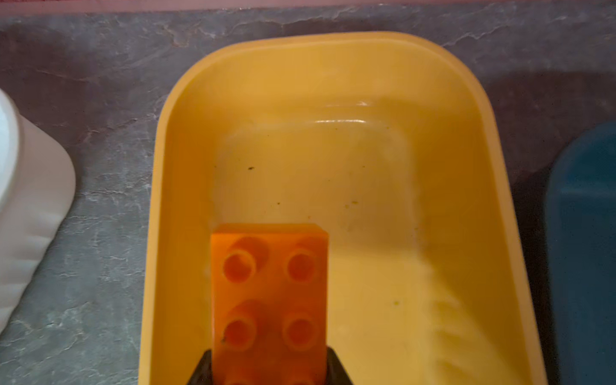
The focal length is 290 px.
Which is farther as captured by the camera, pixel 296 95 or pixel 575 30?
pixel 575 30

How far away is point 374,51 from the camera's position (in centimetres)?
16.4

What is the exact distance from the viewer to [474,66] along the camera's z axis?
0.237m

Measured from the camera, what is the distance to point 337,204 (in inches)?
7.86

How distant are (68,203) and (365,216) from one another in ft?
0.682

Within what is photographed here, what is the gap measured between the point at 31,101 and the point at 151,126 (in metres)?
0.108

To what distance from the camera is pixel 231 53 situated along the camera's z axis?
0.152 m

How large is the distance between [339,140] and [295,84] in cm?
5.0

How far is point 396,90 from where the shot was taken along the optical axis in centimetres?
18.4

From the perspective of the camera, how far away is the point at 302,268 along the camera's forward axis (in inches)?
2.80

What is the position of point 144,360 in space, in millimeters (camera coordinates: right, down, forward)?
(-71, 68, 113)

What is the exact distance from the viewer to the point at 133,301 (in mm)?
177

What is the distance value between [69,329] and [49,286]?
33mm

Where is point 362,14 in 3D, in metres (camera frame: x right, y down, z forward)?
(0.040, -0.132, 0.244)

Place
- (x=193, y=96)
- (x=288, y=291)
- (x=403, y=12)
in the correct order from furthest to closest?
(x=403, y=12)
(x=193, y=96)
(x=288, y=291)

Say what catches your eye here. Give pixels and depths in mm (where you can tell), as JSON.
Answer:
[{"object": "yellow-orange tub", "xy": [368, 168], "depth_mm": 207}, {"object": "white tub", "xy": [4, 266], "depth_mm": 142}, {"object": "dark teal tub", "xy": [611, 266]}, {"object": "oblong orange lego", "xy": [270, 310], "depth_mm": 69}]

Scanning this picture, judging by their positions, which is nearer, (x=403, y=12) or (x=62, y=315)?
(x=62, y=315)

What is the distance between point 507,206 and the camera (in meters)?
0.141
